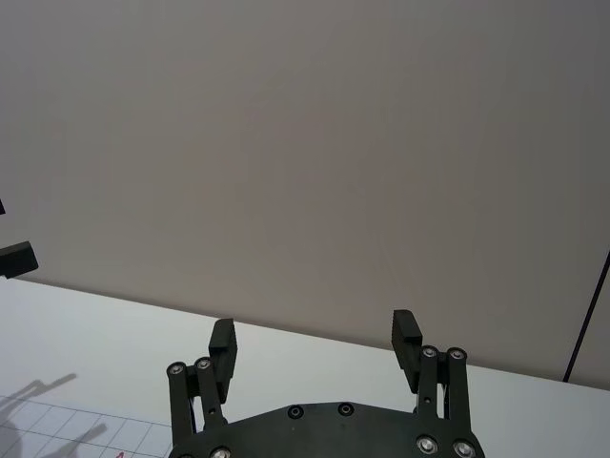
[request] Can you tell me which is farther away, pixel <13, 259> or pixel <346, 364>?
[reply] Pixel <346, 364>.
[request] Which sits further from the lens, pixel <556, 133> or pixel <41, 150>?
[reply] Pixel <41, 150>.
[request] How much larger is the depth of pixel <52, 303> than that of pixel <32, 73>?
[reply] Around 7.9cm.
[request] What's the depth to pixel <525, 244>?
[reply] Around 35.7cm.
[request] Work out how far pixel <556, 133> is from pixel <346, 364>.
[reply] Around 30.4cm.
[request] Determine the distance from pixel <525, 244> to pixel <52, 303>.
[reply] Around 57.5cm.
